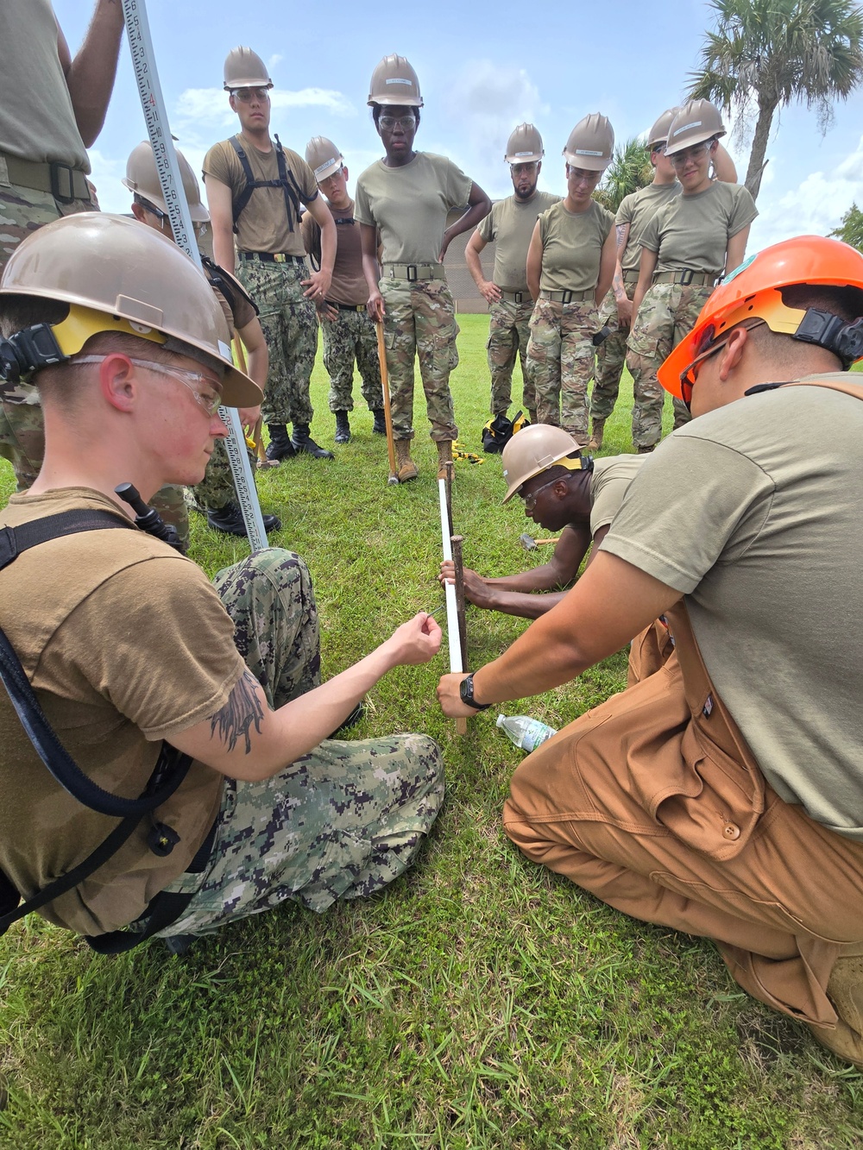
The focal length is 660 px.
Prompt: Can you tell how far the black boot at (x=236, y=520) is from the camera? (in metres)
Response: 2.23

Prompt: Let me know whether the black boot at (x=236, y=520) exceeds 0.15 m in width.
Response: No.

